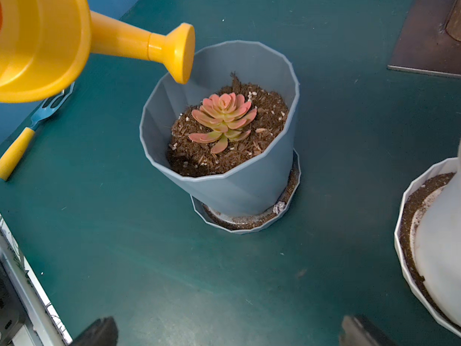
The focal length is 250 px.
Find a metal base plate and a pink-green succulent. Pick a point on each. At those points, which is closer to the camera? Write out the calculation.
Metal base plate: pixel (427, 52), depth: about 32.1 cm
Pink-green succulent: pixel (223, 115), depth: about 23.7 cm
Comparison: 23.7 < 32.1
Answer: pink-green succulent
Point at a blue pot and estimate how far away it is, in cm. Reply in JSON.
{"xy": [242, 191], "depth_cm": 21.1}
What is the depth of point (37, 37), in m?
0.149
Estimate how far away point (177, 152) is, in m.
0.252
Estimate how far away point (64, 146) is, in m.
0.456
